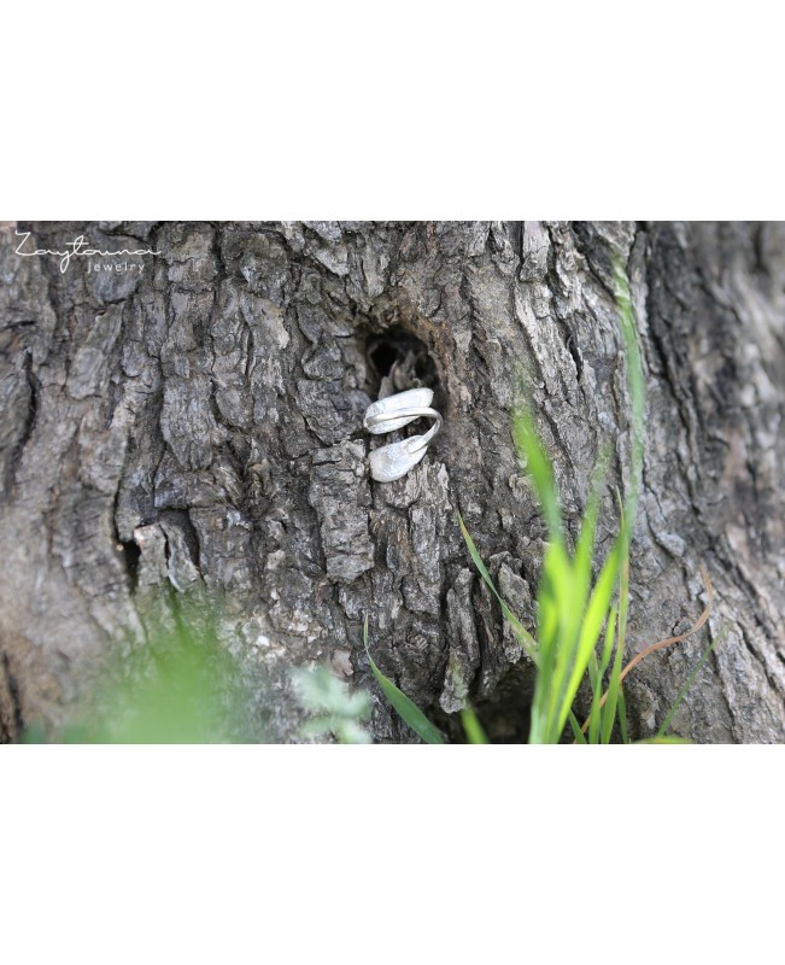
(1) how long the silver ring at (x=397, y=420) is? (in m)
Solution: 0.026 meters end to end.
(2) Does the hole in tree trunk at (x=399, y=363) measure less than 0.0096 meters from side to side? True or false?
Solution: False.
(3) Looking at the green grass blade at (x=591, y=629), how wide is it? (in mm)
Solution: It measures about 5 millimeters.
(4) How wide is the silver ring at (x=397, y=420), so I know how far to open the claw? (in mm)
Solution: I'd say 19 millimeters.
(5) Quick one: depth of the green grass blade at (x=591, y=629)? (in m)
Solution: It's about 0.210 meters away.
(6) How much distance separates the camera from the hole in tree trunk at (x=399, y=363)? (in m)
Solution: Depth: 0.241 meters.
